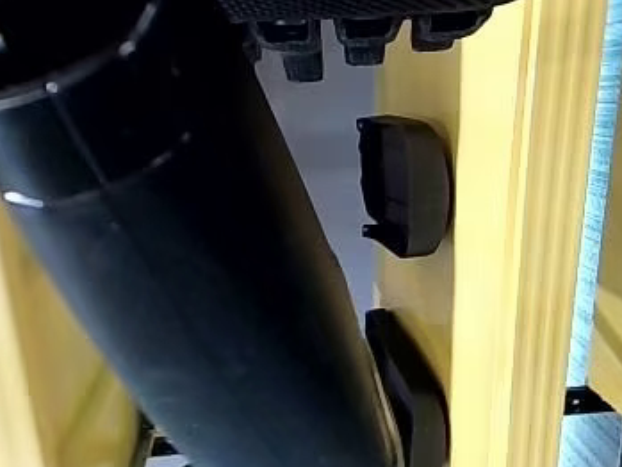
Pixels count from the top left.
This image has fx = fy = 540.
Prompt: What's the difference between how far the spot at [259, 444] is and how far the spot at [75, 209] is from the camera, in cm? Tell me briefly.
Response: Estimated 2.5 cm.

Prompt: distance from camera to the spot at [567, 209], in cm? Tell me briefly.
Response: The spot at [567, 209] sits about 22.6 cm away.

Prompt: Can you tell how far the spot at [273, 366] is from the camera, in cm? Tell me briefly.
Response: Close to 7.0 cm.

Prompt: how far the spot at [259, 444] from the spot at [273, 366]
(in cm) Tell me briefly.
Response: Best guess: 1.6 cm.

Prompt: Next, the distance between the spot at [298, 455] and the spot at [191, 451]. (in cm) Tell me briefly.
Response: Straight line: 1.6 cm.

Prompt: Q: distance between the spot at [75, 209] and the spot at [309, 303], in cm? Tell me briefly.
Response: About 3.1 cm.

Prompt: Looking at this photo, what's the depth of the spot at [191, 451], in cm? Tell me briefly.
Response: Its depth is about 8.2 cm.

